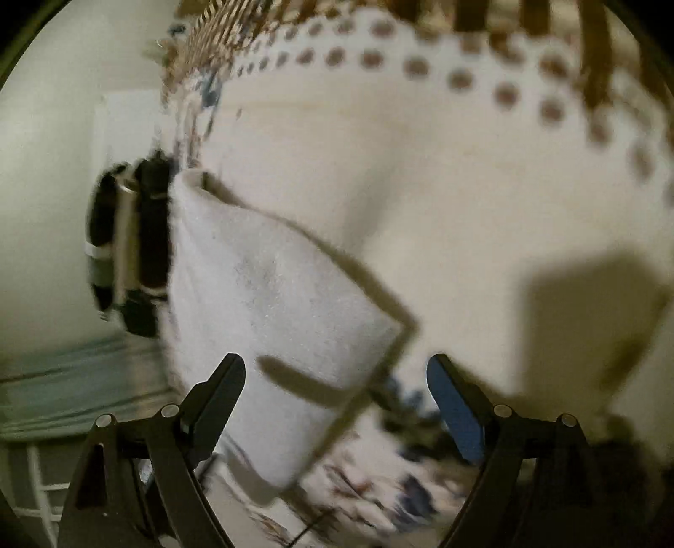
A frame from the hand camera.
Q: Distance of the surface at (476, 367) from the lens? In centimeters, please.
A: 8.9 centimeters
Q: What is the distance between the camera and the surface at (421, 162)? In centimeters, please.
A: 8.6 centimeters
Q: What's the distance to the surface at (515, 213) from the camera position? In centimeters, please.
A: 6.7 centimeters
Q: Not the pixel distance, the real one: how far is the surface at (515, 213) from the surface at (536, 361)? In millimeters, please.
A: 52 millimeters
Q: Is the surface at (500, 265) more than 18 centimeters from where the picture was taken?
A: no
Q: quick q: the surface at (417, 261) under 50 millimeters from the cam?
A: no
